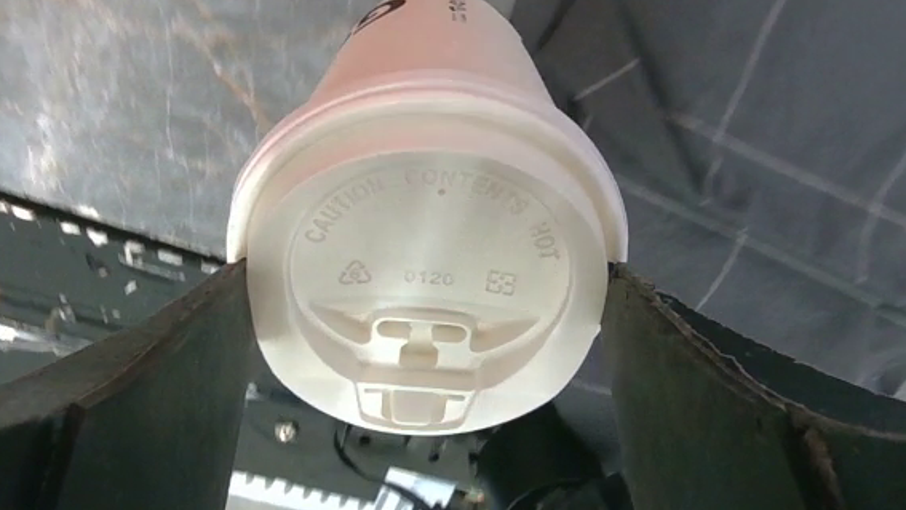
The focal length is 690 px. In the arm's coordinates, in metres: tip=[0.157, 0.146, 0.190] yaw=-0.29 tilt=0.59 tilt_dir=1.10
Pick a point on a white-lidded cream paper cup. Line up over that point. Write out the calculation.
White-lidded cream paper cup: at (427, 227)
Where the gripper would land: (428, 276)
Error right in the picture: about -0.002 m
Error up in the picture: about 0.016 m
Picture right, in the arm's axes = (cos(yaw), sin(yaw)) = (cos(-0.29), sin(-0.29)) = (0.958, -0.286)
Picture up, in the arm's axes = (-sin(yaw), cos(yaw)) = (0.286, 0.958)
Move = error right * picture right + error up * picture up = -0.002 * (0.958, -0.286) + 0.016 * (0.286, 0.958) = (0.003, 0.016) m
New position = tip + move = (0.157, 0.146) + (0.003, 0.016) = (0.160, 0.162) m
Length of the move = sqrt(0.003^2 + 0.016^2) = 0.016 m
Lined up to begin with (within 0.02 m)? 0.016 < 0.02, so yes
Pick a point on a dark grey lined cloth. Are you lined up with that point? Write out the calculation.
Dark grey lined cloth: at (814, 96)
Where the gripper would land: (428, 276)
Error right in the picture: about 0.178 m
Error up in the picture: about 0.015 m
Picture right, in the arm's axes = (cos(yaw), sin(yaw)) = (cos(-0.29), sin(-0.29)) = (0.958, -0.286)
Picture up, in the arm's axes = (-sin(yaw), cos(yaw)) = (0.286, 0.958)
Move = error right * picture right + error up * picture up = 0.178 * (0.958, -0.286) + 0.015 * (0.286, 0.958) = (0.175, -0.037) m
New position = tip + move = (0.157, 0.146) + (0.175, -0.037) = (0.332, 0.109) m
Length of the move = sqrt(0.175^2 + (-0.037)^2) = 0.179 m
Lined up (within 0.02 m)? 0.179 >= 0.02, so no
